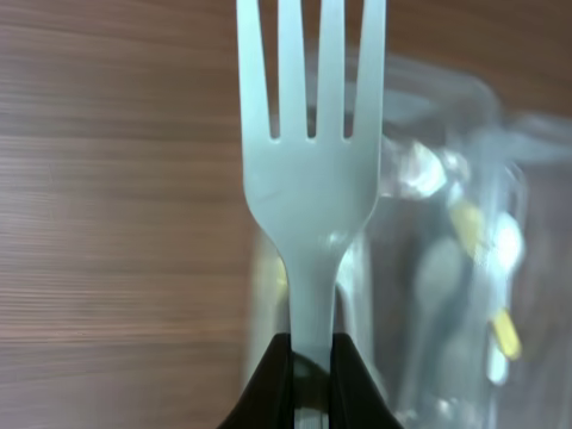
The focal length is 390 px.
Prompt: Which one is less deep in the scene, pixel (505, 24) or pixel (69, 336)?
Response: Pixel (69, 336).

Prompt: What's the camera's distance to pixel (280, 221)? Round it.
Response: 0.09 metres.

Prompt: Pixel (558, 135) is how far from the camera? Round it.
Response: 0.36 metres.

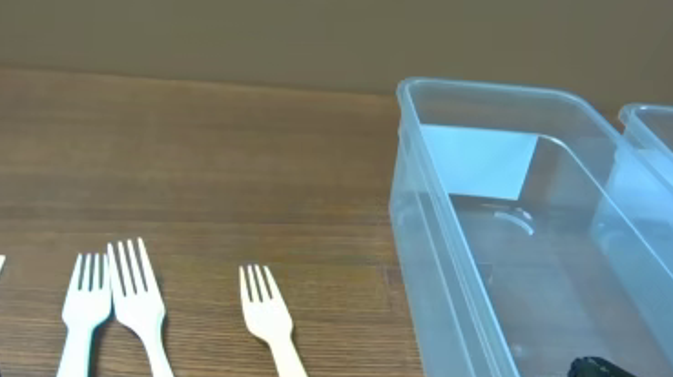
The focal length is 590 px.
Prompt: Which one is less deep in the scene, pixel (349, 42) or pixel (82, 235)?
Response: Pixel (82, 235).

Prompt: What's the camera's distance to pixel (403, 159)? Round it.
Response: 0.39 metres.

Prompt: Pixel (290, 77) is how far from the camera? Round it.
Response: 0.62 metres.

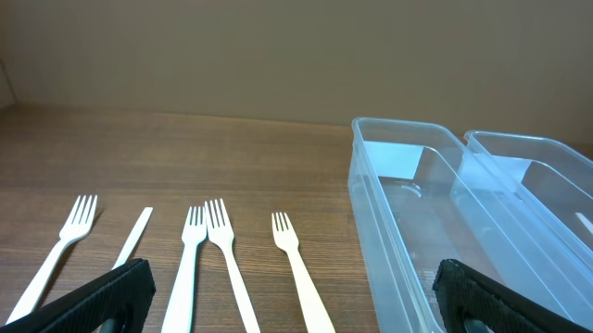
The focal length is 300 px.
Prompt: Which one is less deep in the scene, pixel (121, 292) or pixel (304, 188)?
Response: Pixel (121, 292).

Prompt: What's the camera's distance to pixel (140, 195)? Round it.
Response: 0.39 metres.

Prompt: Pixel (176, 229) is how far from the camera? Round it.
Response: 0.34 metres.

